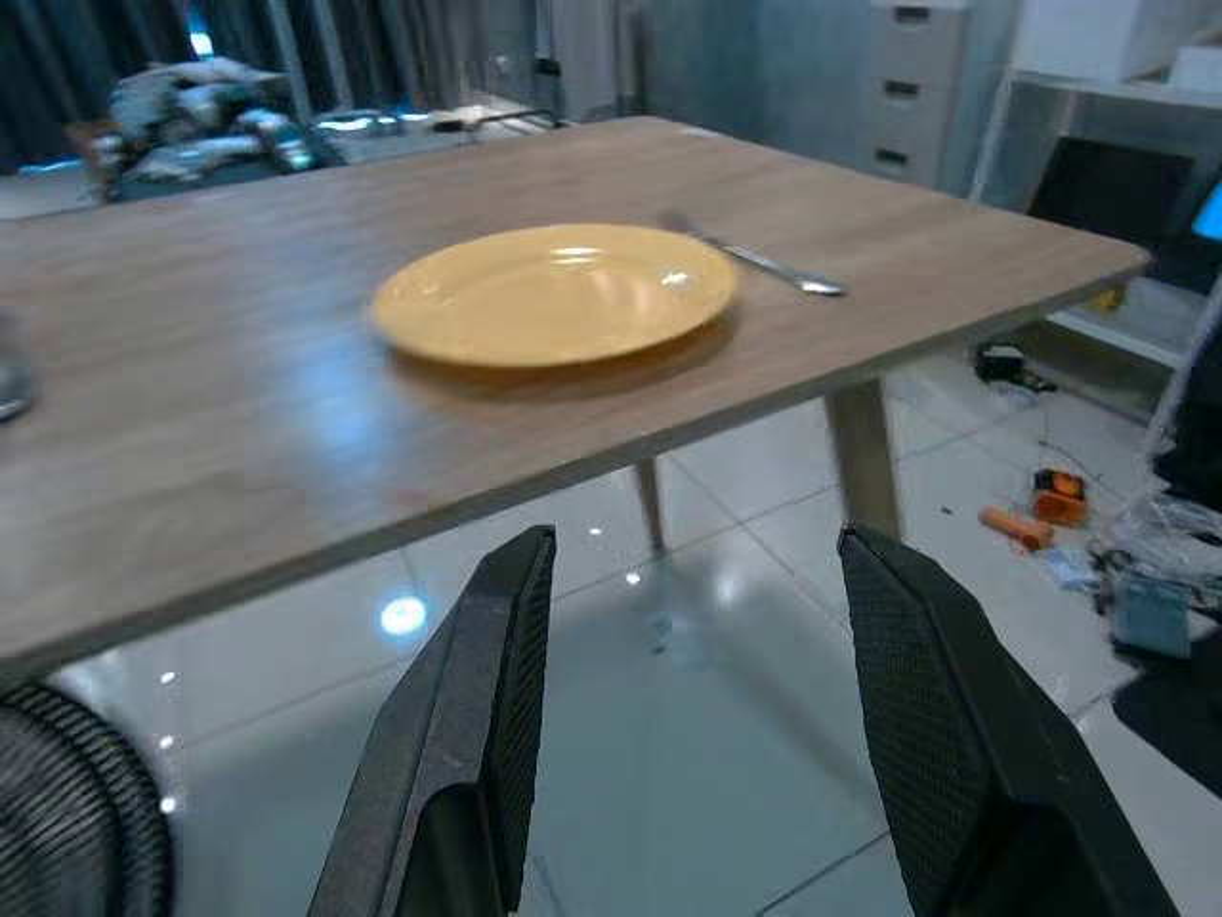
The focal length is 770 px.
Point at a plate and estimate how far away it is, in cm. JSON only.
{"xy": [516, 276], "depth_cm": 46.3}
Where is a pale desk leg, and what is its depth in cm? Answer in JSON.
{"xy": [854, 409], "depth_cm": 55.1}
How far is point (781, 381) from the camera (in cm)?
34.8
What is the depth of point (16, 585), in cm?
26.7
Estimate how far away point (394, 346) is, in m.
0.400
